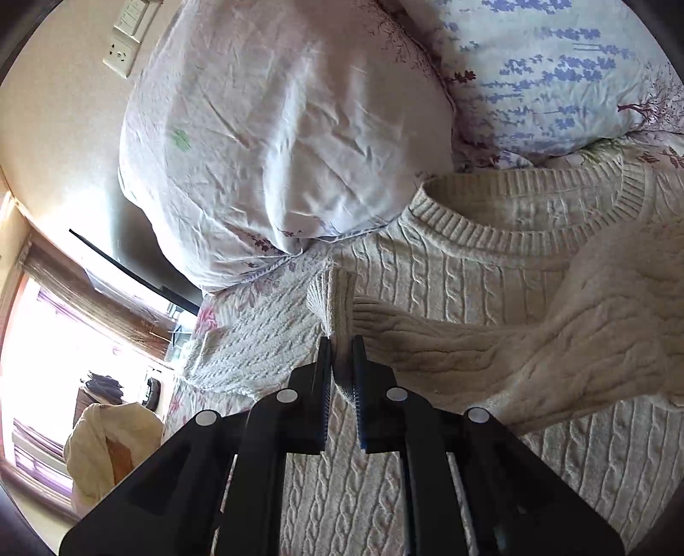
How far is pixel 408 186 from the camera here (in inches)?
7.59

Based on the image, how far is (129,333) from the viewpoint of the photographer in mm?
2017

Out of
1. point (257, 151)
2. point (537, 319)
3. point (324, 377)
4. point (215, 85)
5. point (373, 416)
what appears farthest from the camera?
point (257, 151)

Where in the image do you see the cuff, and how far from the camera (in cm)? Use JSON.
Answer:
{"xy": [331, 299], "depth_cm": 13.3}

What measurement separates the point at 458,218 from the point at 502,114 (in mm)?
94

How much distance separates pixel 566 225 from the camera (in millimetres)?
131

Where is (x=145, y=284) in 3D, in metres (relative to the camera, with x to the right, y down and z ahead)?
(-0.639, 0.023, 0.687)

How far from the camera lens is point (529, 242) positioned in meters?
0.147

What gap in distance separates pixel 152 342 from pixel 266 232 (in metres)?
2.724

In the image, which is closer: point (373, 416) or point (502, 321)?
point (373, 416)

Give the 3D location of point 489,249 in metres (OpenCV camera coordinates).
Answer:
(0.105, -0.020, 0.166)

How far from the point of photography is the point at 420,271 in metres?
0.202

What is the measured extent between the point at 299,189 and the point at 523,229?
0.179 meters

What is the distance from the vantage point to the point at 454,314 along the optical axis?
16.4 cm

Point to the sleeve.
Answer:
[534,355]

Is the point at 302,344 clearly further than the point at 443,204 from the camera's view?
Yes

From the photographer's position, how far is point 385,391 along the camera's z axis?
81mm

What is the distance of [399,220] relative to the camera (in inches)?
8.44

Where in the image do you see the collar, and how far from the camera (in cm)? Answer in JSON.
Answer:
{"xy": [513, 231], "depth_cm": 15.9}

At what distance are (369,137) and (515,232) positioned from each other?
12.4 centimetres
